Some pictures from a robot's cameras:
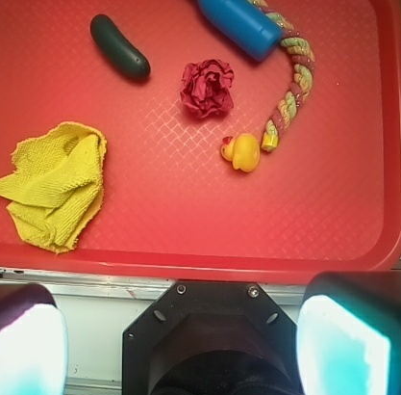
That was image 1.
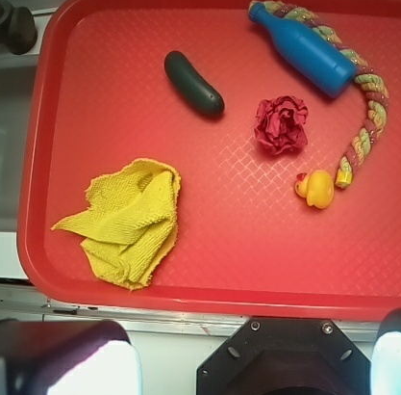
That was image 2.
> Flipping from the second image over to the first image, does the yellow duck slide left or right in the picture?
Left
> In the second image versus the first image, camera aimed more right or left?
Left
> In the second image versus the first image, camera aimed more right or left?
Left
